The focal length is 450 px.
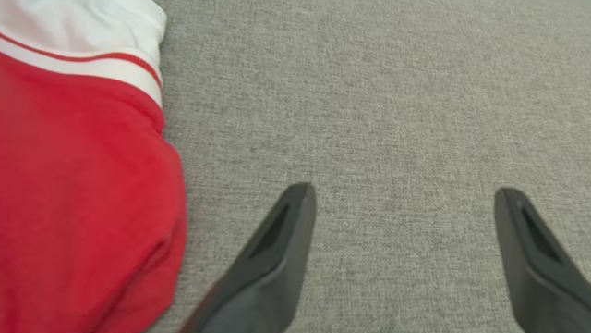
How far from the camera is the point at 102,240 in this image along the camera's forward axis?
0.133 m

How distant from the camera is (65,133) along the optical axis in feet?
0.490

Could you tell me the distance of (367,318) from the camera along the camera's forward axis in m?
0.145

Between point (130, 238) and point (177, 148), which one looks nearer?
point (130, 238)

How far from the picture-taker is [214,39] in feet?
0.692

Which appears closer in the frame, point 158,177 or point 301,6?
point 158,177

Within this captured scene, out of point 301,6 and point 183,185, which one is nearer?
point 183,185

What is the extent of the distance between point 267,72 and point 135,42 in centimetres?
5.1

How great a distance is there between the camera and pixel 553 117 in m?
0.217

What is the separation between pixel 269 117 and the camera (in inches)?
7.41

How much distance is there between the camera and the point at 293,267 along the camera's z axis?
0.090m

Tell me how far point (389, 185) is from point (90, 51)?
11.7 centimetres

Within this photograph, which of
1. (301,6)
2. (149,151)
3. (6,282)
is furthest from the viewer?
(301,6)

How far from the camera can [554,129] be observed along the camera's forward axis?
21.2 cm

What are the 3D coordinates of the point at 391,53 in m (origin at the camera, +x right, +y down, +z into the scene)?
(0.048, -0.058, 0.226)

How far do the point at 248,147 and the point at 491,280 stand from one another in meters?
0.104

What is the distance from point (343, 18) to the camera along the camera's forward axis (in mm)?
237

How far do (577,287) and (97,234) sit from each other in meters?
0.120

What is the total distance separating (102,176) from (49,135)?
0.019 metres

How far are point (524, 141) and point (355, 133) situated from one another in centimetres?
8.6

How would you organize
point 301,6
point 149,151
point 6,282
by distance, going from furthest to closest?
point 301,6, point 149,151, point 6,282

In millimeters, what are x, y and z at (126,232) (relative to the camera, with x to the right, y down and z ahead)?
(-46, 18, 136)

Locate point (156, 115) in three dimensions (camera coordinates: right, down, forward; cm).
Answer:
(-4.6, -1.7, 16.5)
